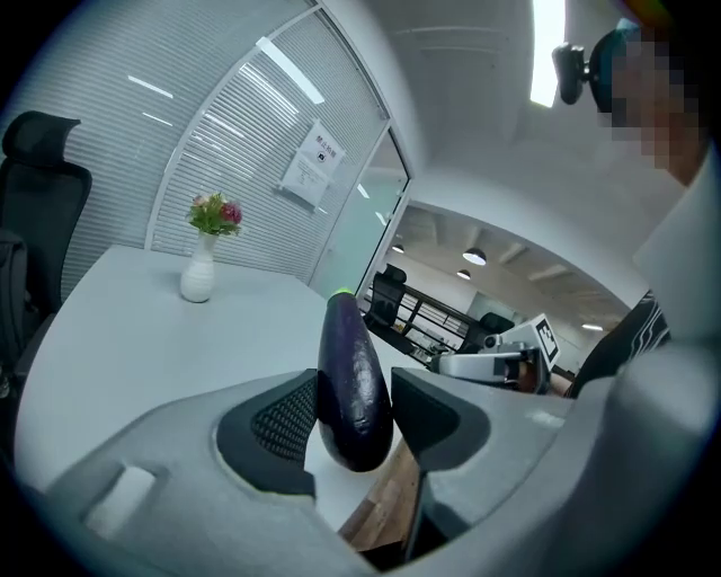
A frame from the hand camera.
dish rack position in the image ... No dish rack in view
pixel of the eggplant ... (352, 389)
